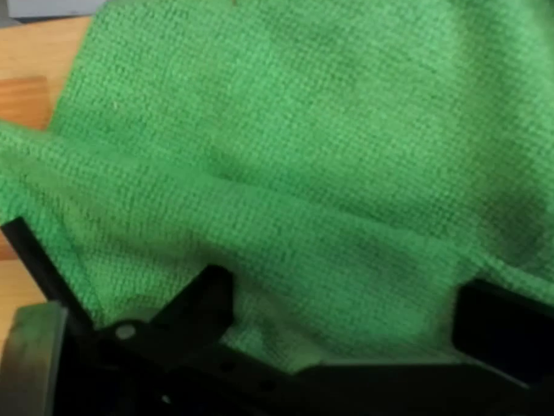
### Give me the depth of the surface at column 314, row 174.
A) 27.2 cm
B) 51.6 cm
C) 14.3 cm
C) 14.3 cm

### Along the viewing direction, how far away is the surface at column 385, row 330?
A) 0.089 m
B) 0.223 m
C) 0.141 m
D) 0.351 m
C) 0.141 m

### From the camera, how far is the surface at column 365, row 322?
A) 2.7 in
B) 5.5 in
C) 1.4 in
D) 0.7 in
B) 5.5 in

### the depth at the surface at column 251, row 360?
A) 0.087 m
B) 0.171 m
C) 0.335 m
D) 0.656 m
A) 0.087 m

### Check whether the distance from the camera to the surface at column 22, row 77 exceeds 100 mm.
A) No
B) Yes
B) Yes

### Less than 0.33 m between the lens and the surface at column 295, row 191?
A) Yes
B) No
A) Yes

